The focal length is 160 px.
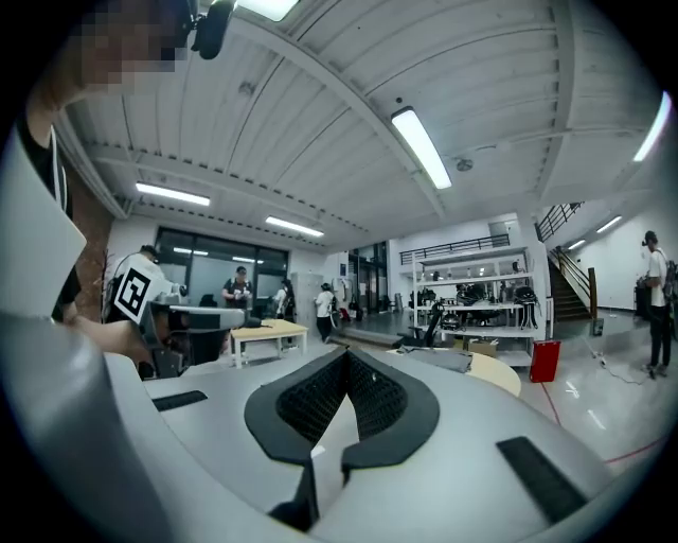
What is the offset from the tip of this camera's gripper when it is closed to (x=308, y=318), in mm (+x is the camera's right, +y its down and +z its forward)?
(-1022, 1239, 4042)

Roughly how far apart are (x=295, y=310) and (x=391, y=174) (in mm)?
3650

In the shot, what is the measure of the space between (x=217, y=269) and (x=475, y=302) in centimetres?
541.3

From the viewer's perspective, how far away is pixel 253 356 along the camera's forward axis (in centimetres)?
252.5

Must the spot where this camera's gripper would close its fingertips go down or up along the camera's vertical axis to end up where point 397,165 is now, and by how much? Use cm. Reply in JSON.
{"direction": "up", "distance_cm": 142.1}

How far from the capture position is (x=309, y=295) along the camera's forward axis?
431.3 cm

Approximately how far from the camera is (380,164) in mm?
1833

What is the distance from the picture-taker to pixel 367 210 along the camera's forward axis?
3046 mm

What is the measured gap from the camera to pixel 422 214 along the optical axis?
3.09 meters

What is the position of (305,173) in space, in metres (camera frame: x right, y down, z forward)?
(-0.575, -1.348, 1.990)

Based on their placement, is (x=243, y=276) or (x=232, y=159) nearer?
(x=232, y=159)

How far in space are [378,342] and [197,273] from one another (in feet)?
14.86

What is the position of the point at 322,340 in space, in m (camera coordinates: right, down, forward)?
(-0.636, 1.824, 3.937)

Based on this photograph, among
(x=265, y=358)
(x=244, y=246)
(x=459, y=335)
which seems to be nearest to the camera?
(x=459, y=335)

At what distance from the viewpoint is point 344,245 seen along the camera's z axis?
15.708 feet

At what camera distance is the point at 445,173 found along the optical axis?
4.688ft

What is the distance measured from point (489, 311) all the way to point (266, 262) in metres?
5.82

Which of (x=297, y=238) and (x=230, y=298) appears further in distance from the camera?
(x=297, y=238)

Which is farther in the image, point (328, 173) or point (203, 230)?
point (203, 230)

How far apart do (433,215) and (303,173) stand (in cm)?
265.0

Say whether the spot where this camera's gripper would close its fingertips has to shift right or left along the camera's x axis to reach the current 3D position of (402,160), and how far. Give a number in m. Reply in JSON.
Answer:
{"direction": "right", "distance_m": 0.613}

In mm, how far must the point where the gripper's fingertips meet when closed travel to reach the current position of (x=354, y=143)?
2041

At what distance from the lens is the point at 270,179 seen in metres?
2.06

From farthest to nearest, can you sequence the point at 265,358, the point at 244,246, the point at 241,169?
the point at 244,246 → the point at 265,358 → the point at 241,169

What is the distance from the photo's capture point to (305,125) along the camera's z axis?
126.7 cm

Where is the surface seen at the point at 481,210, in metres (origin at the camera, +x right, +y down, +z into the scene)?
(2.539, -1.138, 2.406)

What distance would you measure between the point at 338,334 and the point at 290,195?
11.690ft
